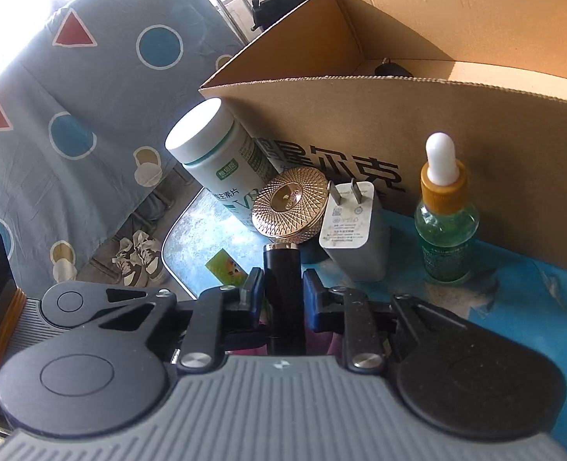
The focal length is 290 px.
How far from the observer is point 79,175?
94.8cm

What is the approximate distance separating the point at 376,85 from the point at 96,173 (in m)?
1.22

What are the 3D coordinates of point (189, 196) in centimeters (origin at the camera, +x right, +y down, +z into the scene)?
(-44.0, -15.6, 130.2)

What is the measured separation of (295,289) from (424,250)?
0.236 feet

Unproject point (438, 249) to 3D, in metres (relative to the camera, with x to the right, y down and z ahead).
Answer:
(0.074, 0.010, 0.124)

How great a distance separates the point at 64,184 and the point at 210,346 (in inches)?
48.21

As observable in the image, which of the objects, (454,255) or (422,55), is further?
(422,55)

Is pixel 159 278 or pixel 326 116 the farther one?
pixel 159 278

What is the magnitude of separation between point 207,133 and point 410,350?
165mm

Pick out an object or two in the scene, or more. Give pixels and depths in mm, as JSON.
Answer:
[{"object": "black tube", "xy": [282, 281], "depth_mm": 118}]

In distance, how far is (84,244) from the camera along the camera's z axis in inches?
40.98

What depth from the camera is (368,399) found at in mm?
48

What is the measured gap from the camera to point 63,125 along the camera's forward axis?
83.8 cm

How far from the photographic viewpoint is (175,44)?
105.0cm

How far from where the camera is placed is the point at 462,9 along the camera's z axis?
0.597 feet

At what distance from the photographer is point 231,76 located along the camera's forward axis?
223 millimetres

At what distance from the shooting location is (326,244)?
156 mm

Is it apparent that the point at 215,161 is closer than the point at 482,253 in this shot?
No
